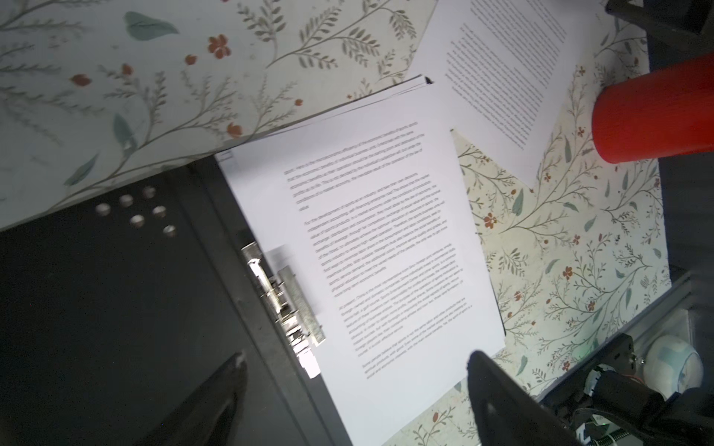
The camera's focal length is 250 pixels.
Someone named the side of the files that the folder is on and got it right. Which side did they name, left or right?
Answer: left
If something is placed just left of the folder in the picture, is it on the side of the folder that faces the files?
Answer: no
